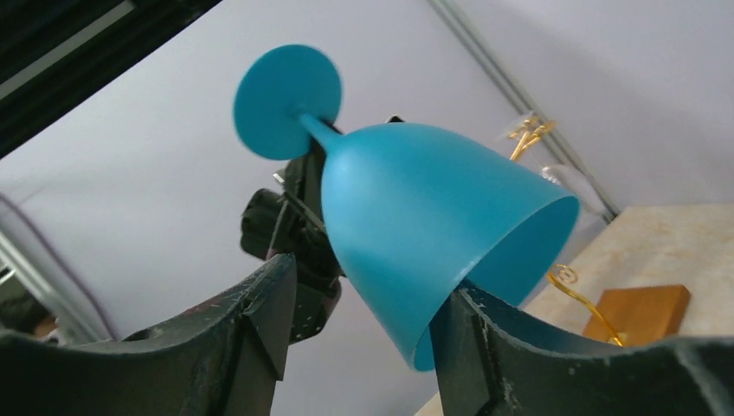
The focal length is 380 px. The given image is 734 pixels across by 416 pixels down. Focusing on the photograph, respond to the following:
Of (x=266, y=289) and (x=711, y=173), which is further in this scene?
(x=711, y=173)

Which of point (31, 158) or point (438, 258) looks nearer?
point (438, 258)

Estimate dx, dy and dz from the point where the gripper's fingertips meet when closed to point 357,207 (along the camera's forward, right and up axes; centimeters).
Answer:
(-0.8, 0.0, 2.2)

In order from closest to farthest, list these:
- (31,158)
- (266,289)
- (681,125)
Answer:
(266,289) < (681,125) < (31,158)

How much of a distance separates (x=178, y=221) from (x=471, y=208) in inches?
30.72

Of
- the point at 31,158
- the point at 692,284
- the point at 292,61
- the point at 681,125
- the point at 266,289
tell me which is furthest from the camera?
the point at 31,158

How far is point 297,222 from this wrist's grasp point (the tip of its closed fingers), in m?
0.24

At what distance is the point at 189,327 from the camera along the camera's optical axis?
7.7cm

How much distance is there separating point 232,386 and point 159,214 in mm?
798

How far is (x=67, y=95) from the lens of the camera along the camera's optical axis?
1859 millimetres

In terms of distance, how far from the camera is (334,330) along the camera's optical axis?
0.80m

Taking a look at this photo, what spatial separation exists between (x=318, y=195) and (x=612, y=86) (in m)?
0.65

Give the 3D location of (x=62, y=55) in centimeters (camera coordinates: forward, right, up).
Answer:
(181.0, -149.0, 75.5)

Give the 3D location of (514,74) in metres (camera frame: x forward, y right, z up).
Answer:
(0.843, 0.334, 0.309)

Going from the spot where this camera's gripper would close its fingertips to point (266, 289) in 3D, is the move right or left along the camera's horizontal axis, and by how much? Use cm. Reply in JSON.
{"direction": "left", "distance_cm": 2.4}

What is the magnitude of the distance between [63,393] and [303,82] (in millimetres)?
214

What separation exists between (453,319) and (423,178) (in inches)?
1.97

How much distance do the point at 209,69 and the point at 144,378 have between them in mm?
860

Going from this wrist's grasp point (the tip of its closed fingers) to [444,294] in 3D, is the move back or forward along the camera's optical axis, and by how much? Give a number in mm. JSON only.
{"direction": "back", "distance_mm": 41}

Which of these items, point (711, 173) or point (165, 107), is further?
point (165, 107)

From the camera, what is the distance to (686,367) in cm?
3.2

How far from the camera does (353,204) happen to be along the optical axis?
14.3cm

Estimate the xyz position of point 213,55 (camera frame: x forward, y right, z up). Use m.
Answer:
(0.788, -0.326, 0.327)

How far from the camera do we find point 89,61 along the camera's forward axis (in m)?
1.87

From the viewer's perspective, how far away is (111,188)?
2.489ft

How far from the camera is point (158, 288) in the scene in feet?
2.51

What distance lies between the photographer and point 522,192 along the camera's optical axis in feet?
0.39
